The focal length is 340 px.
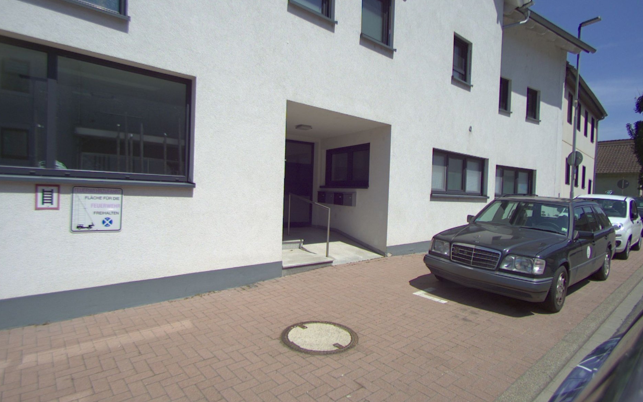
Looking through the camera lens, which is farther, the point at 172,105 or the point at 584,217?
the point at 584,217

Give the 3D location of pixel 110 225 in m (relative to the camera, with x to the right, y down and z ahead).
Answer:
(-2.44, 0.27, 3.89)

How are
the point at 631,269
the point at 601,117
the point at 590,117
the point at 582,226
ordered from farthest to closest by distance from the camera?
the point at 601,117, the point at 590,117, the point at 631,269, the point at 582,226

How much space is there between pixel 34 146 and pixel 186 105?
5.31 meters

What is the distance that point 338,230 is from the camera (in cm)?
862

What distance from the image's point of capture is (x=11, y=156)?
23.4 feet

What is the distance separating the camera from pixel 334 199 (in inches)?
340

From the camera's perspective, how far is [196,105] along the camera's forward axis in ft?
14.7

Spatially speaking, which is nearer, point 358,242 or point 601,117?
point 358,242

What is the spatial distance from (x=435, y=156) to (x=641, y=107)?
2506cm

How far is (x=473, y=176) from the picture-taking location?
32.1 feet

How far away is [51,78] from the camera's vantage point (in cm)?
362

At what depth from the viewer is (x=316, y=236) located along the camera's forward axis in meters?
7.85

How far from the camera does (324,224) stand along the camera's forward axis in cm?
921

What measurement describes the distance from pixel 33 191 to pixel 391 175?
5.81 m

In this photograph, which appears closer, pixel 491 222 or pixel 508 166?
pixel 491 222

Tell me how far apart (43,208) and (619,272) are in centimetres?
948

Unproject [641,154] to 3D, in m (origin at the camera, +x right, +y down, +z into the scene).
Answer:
(21.92, -3.06, 23.76)

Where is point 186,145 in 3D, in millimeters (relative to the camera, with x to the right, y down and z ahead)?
(-1779, -703, 4462)

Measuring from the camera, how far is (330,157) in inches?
367

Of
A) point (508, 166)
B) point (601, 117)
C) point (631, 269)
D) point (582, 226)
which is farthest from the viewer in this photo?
point (601, 117)

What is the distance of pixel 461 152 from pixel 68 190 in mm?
8582

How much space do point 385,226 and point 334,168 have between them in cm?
282
